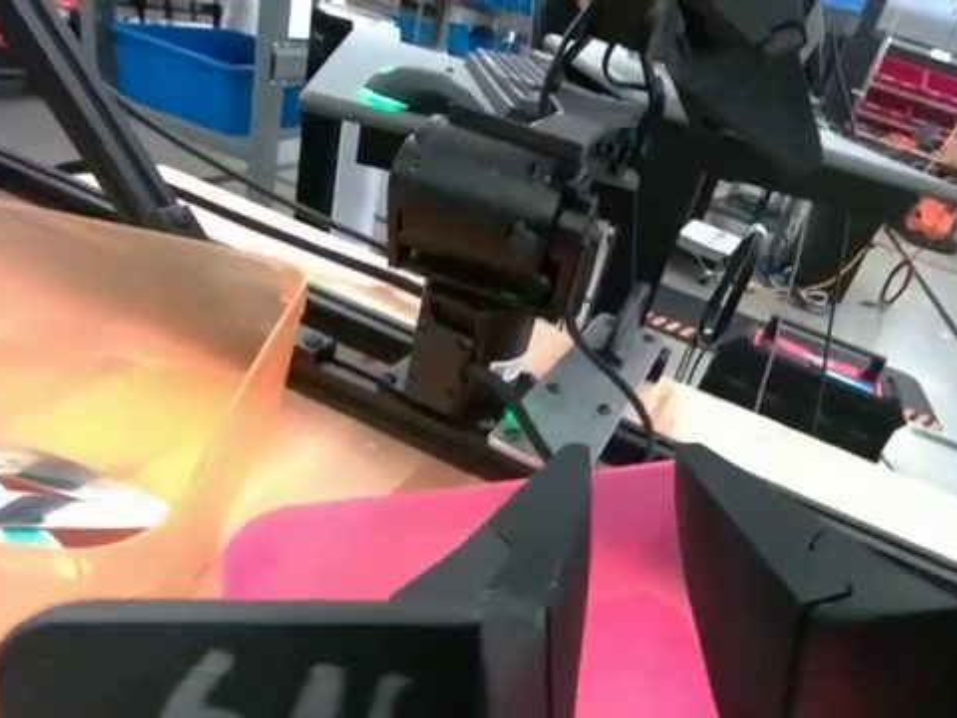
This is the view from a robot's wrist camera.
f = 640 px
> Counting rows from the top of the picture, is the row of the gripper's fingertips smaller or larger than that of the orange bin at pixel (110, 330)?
larger
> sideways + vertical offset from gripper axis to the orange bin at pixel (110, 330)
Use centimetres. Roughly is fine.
left: 24 and down: 4
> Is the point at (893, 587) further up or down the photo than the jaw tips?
down
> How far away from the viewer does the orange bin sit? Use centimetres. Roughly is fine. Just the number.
32
